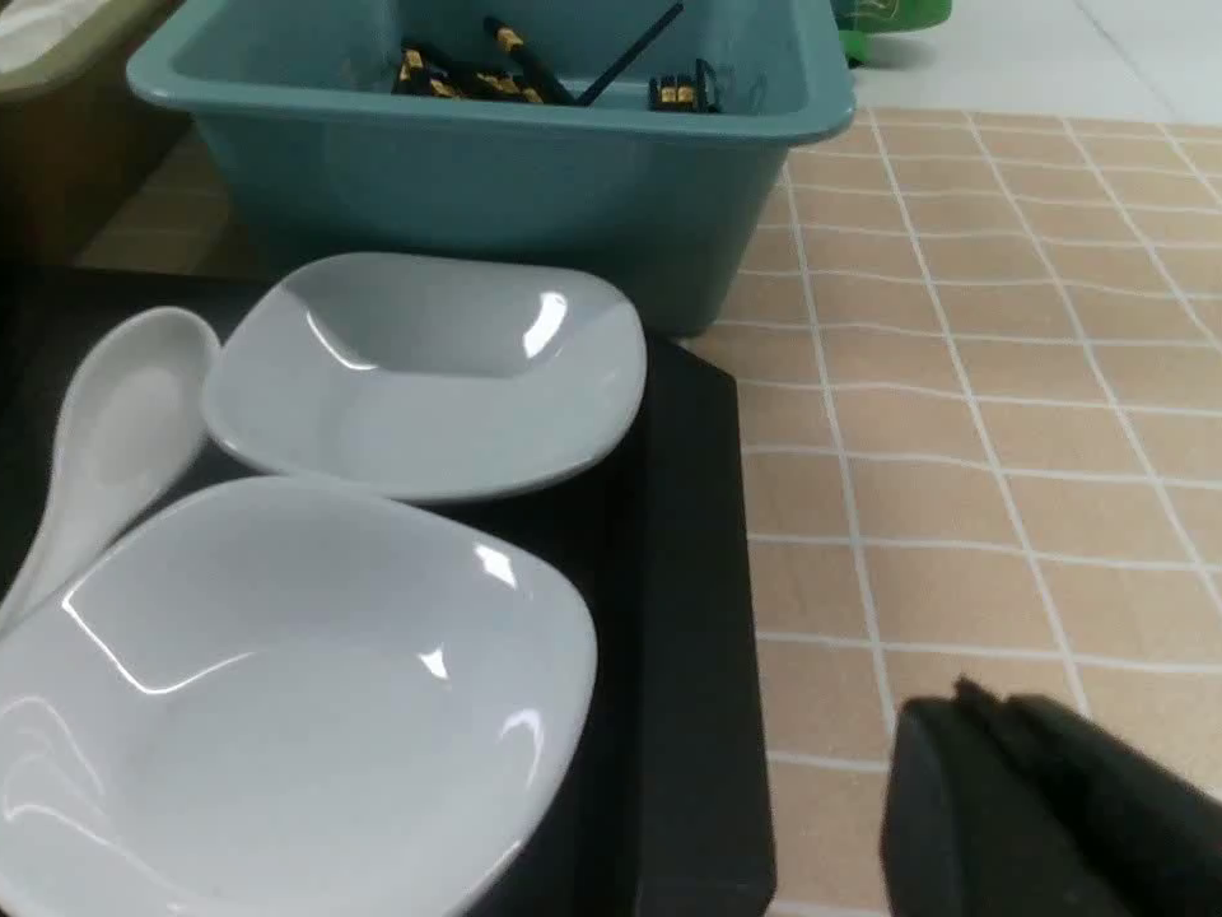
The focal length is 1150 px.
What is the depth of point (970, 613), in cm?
31.8
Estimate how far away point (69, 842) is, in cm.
23.4
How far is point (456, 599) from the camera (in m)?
0.286
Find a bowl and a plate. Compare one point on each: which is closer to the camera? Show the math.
Bowl: at (259, 734), depth ≈ 27.0 cm
Plate: at (428, 380), depth ≈ 38.5 cm
Compare the depths: 27.0 < 38.5
Closer: bowl
